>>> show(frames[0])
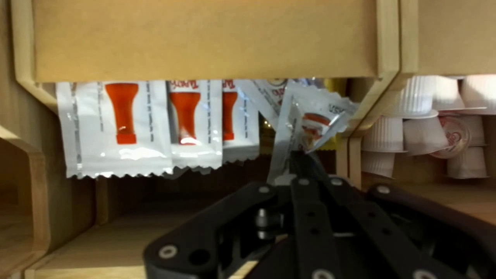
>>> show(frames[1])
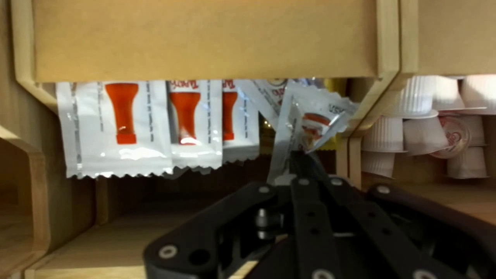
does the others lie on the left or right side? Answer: left
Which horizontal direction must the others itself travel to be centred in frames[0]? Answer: right
